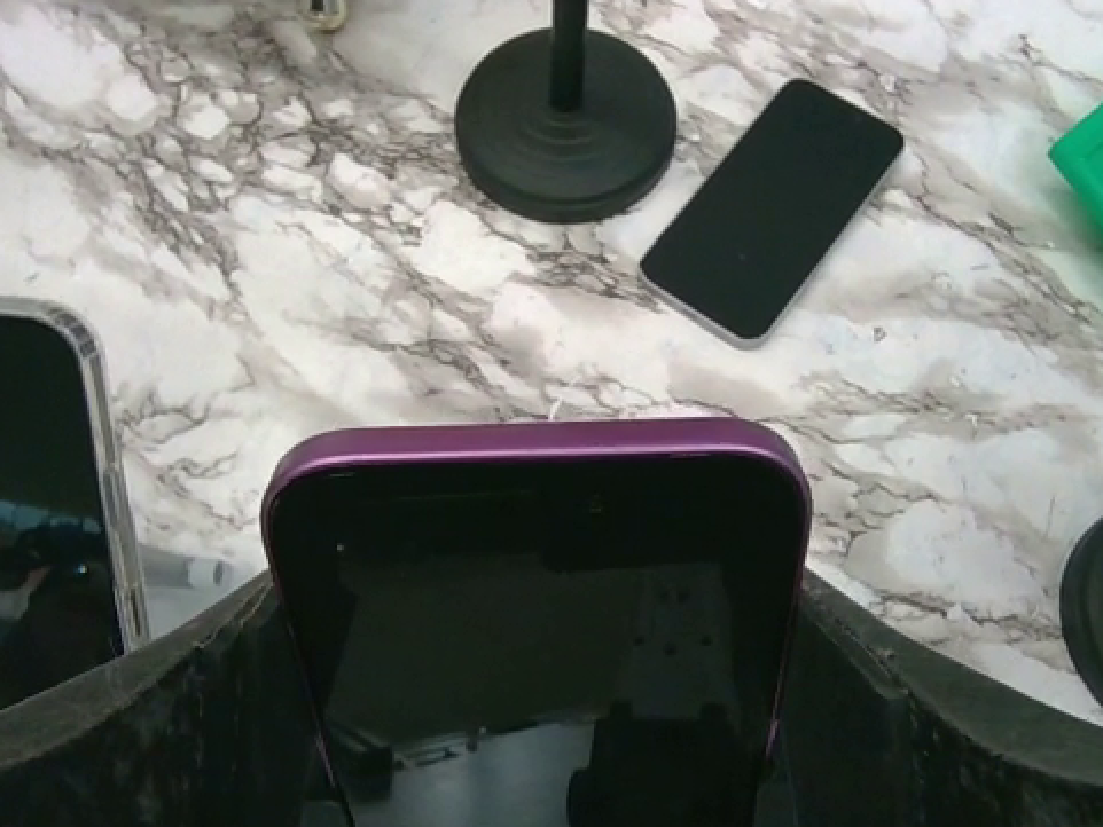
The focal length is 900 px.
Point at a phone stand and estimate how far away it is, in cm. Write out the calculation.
Position in the image: (565, 113)
Endpoints: (511, 40), (675, 122)
Span in pixels = sqrt((675 - 511)**2 + (122 - 40)**2) = 183 px
Actual span ~ 9.5 cm
Distance from the camera = focal length * actual span / span in pixels = 900 * 9.5 / 183 = 46.7 cm
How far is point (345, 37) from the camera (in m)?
0.481
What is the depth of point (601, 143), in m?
0.437
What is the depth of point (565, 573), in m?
0.118
